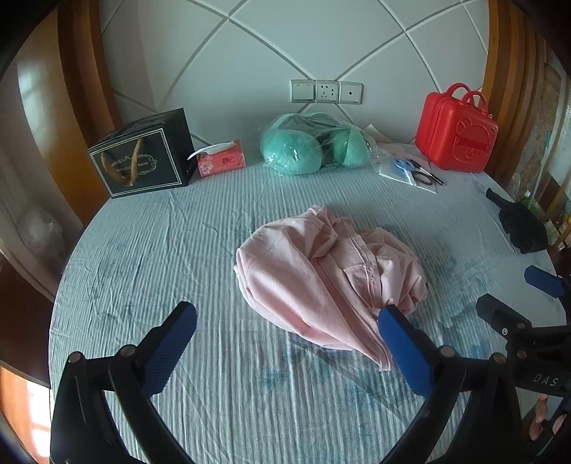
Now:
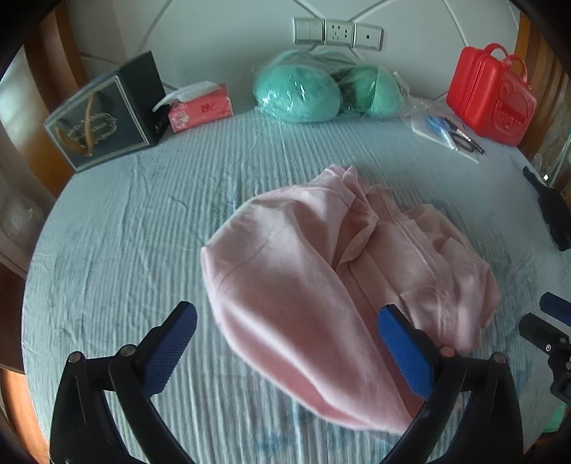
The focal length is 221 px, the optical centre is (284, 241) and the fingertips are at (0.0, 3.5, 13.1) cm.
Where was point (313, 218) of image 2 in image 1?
[297, 235]
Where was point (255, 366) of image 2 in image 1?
[267, 317]
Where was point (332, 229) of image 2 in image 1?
[308, 240]
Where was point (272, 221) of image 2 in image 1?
[275, 236]
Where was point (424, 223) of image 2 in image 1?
[371, 238]
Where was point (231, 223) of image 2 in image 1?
[253, 237]
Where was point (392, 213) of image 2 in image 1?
[348, 233]
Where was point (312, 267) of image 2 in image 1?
[297, 258]
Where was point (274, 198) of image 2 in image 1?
[276, 224]
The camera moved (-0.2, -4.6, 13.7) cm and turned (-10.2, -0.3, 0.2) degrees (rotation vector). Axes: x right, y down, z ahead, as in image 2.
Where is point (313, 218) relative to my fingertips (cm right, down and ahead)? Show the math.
Same point in image 1: (297, 235)
Lens distortion: small
Without the rotation = (297, 235) rotated by (10.2, 0.3, -0.2) degrees = (298, 195)
Disparity in y = 195 - 218 = -23 px
Pixels from centre = 195 - 241 = -46 px
Depth = (focal length * move down - pixels from centre * move ahead) / disparity = (221 * (-4.6) - (-46) * 13.7) / (-23) = (-1016.6 - (-630.2)) / (-23) = -386.4 / (-23) = 16.8 cm
Right of the camera = (x - centre x) * depth / focal length = (313 - 284) * 16.8 / 221 = 2.2 cm
Down from the camera = (y - centre y) * depth / focal length = (218 - 241) * 16.8 / 221 = -1.7 cm
From the fingertips = (right, down, depth) - fingertips = (2.2, -1.7, 16.8) - (0.0, 3.5, 13.1) = (2.2, -5.2, 3.7) cm
Between the fingers? no
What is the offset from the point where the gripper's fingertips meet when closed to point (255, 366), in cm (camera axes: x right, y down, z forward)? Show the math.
Same point in image 1: (267, 317)
Lens distortion: too large to triangulate
Estimated depth: about 12.0 cm
Right of the camera: about -1.8 cm
Down from the camera: about 7.8 cm
From the fingertips = (right, down, depth) - fingertips = (-1.8, 7.8, 12.0) - (0.0, 3.5, 13.1) = (-1.8, 4.3, -1.1) cm
Between the fingers? no
